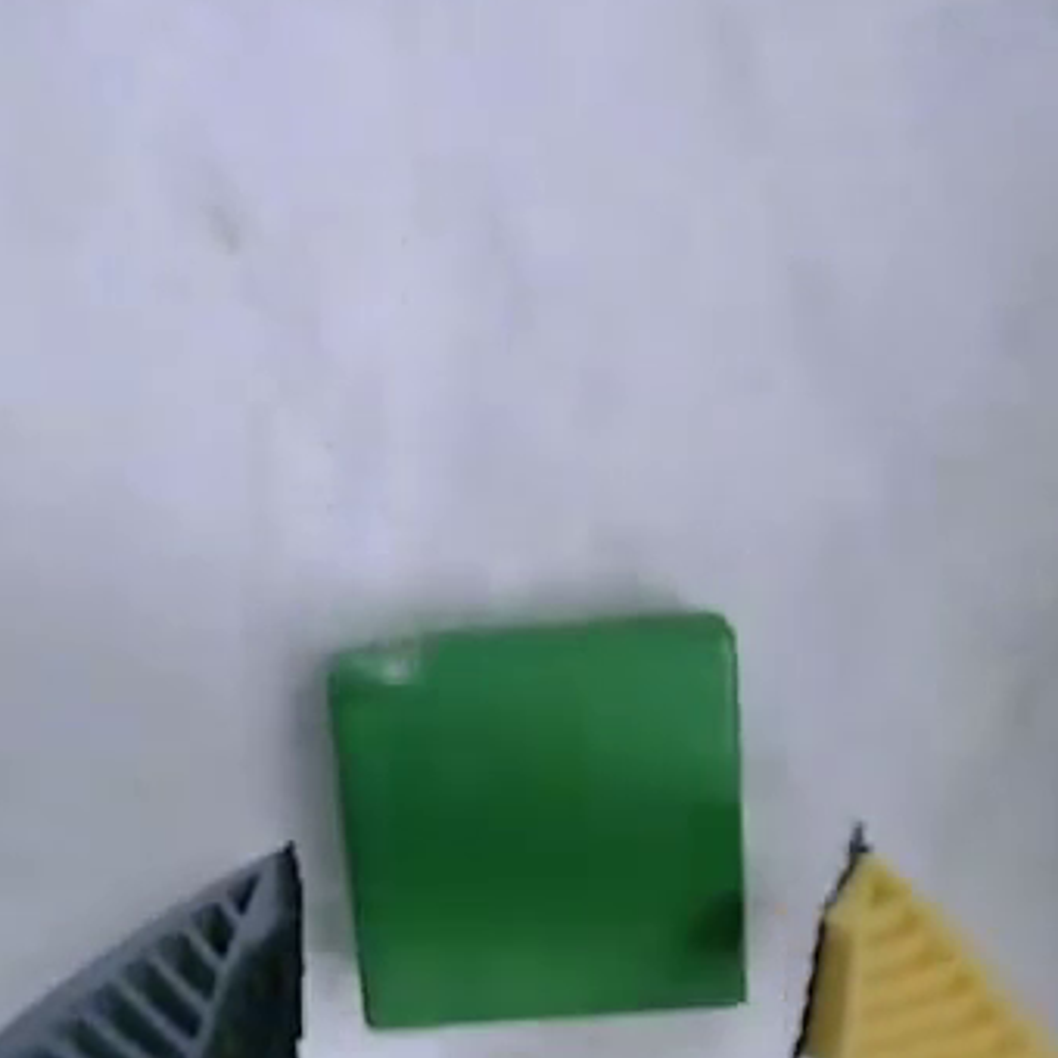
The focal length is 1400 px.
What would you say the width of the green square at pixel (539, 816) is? Around 3.6 centimetres.
